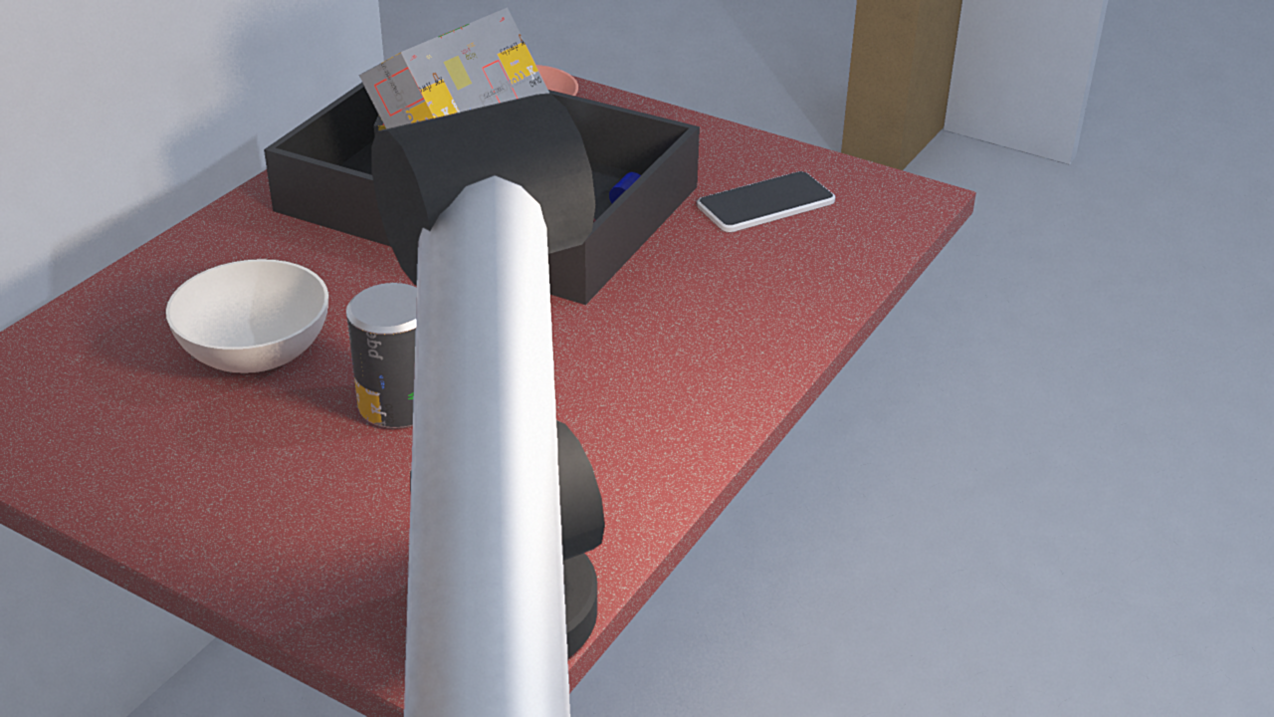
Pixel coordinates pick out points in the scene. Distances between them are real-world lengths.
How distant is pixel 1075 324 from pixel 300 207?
5.519 ft

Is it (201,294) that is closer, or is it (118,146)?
(201,294)

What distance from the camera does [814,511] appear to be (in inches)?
95.11

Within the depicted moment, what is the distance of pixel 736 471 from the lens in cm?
131.7

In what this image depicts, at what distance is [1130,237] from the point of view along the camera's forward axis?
3.083 meters

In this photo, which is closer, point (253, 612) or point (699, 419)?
point (253, 612)

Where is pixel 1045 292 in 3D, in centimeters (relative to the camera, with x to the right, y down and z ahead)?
(77.5, -12.6, 292.1)

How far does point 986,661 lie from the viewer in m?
2.168

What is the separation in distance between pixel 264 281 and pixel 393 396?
0.236 metres

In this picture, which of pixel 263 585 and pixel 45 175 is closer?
pixel 263 585

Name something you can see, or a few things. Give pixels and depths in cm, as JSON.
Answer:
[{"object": "can", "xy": [384, 353], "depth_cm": 130.2}, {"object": "phone", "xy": [764, 201], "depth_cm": 166.2}]

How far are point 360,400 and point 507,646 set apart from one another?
2.225 feet

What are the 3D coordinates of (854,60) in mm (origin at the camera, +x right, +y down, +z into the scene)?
(448, -614, 3173)

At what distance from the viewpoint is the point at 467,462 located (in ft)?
2.542

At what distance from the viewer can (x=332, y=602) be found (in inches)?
46.64

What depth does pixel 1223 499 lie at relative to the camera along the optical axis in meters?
2.451

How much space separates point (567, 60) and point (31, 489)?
2.573 m

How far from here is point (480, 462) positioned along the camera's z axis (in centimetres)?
77.5
